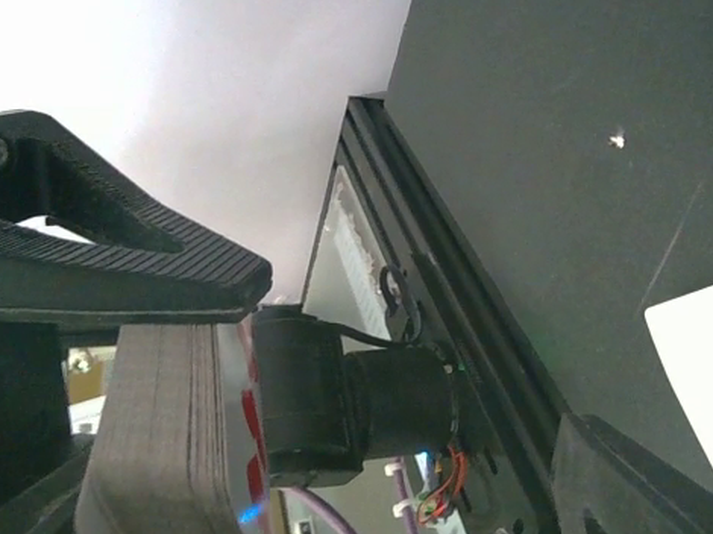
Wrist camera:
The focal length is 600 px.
Q1. Estimate depth: the spot at x=683, y=249. [millimeters] Just the number.
A1. 216

Q2. Please tell me the depth of the spot at x=607, y=334 as seen from the camera. [millimeters] Just the number.
A2. 253

Q3. Let me check the distance from the spot at x=631, y=163 to the spot at x=480, y=515. [millimeters] Just the number.
A3. 204

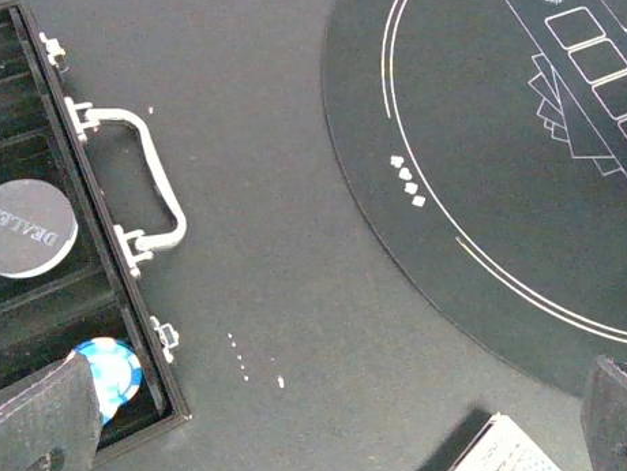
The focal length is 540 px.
Q4. Estimate depth: the spot at x=453, y=153. [millimeters] Just the number.
A4. 380

Q5. Please tell me the depth of the spot at x=380, y=425 as seen from the camera. [millimeters] Just the number.
A5. 319

Q6. Let me check the distance from the spot at x=380, y=425 to the spot at x=457, y=357. [millimeters] Just the number.
A6. 64

